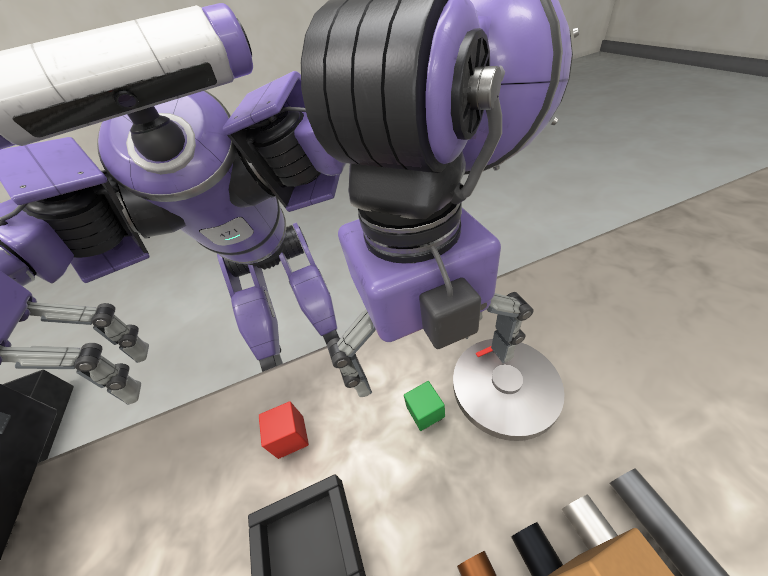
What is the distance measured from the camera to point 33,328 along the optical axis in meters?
2.085

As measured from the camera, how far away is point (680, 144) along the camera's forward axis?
2397mm

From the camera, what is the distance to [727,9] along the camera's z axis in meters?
3.044

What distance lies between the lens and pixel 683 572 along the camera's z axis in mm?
325

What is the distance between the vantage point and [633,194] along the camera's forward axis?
207.7 centimetres

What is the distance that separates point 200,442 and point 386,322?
49.7 cm

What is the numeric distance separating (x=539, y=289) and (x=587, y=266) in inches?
4.73

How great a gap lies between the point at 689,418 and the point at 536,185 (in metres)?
2.211

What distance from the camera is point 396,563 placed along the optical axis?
1.245 ft

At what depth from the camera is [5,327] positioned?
0.259 meters

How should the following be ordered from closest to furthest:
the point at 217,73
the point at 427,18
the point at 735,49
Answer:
the point at 427,18 → the point at 217,73 → the point at 735,49

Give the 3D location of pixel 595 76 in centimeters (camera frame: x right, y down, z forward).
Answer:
(241.9, -241.9, 363.4)

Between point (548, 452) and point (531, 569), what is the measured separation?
13.8 centimetres

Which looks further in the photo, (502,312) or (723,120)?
(723,120)

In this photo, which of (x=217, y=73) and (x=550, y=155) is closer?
(x=217, y=73)

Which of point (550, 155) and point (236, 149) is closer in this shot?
point (236, 149)

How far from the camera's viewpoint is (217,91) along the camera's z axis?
10.111ft

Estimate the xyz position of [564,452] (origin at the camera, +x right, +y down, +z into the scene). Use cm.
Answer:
(24.5, 22.3, 43.1)

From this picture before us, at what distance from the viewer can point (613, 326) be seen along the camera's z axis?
54.8cm

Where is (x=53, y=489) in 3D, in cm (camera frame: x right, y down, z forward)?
(-52.4, 32.0, 50.4)

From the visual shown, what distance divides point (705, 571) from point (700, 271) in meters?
0.506

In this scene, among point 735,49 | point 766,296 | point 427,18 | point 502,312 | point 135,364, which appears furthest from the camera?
point 735,49

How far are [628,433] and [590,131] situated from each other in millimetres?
3150
